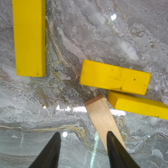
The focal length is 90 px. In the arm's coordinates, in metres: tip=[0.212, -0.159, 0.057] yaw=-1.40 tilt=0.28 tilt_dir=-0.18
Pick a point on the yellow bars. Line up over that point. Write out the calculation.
Yellow bars: at (114, 76)
Going straight down, the gripper lands at: (80, 111)
Offset right in the picture ≈ 0.042 m
Offset up in the picture ≈ 0.052 m
Picture right, in the arm's axes = (cos(yaw), sin(yaw)) = (cos(-1.40), sin(-1.40)) = (0.170, -0.985)
Picture up, in the arm's axes = (-sin(yaw), cos(yaw)) = (0.985, 0.170)
Move = offset right * picture right + offset up * picture up = 0.042 * (0.170, -0.985) + 0.052 * (0.985, 0.170) = (0.058, -0.033) m
Target = tip + move = (0.212, -0.159) + (0.058, -0.033) = (0.270, -0.192) m
Length of the move = sqrt(0.058^2 + (-0.033)^2) = 0.067 m
Lined up already (within 0.02 m)? 0.067 >= 0.02, so no
